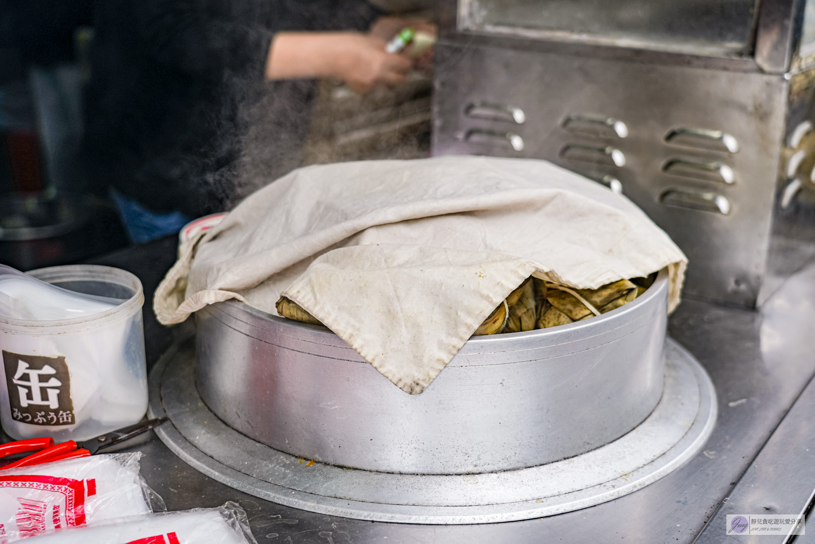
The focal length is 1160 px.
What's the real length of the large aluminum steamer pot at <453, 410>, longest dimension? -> 40.6 centimeters
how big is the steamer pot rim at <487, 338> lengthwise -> 40.9 centimeters
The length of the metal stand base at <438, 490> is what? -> 47.2 centimeters
